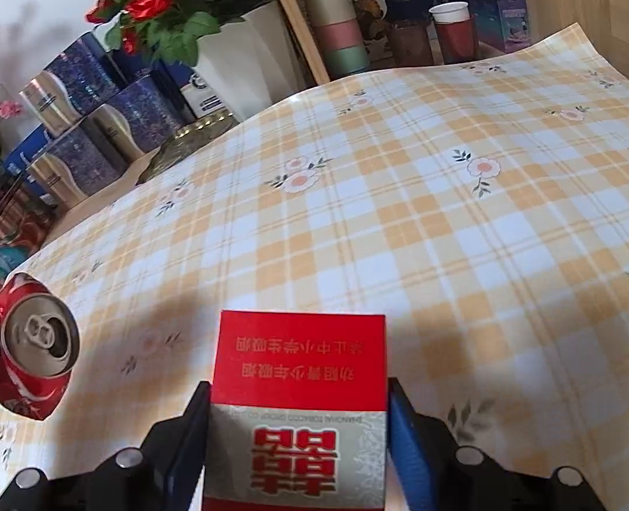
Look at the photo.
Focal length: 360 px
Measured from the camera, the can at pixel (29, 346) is 6.3 inches away.
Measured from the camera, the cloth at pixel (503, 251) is 8.8 inches away.
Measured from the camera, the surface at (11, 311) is 6.2 inches away.
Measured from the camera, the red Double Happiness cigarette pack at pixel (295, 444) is 3.7 inches away.
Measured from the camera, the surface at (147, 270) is 13.9 inches away.
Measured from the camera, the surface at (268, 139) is 18.3 inches away.
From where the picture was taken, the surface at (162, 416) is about 8.7 inches away.
